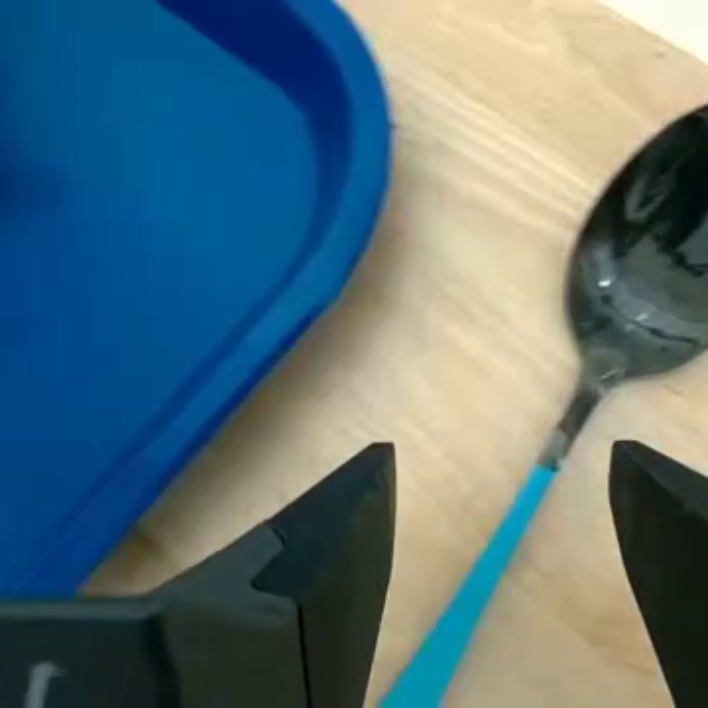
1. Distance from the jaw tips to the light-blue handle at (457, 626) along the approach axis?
0.010 m.
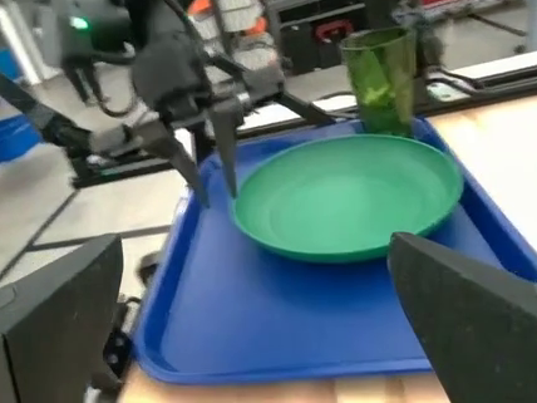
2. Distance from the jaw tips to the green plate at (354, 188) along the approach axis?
0.366 m.
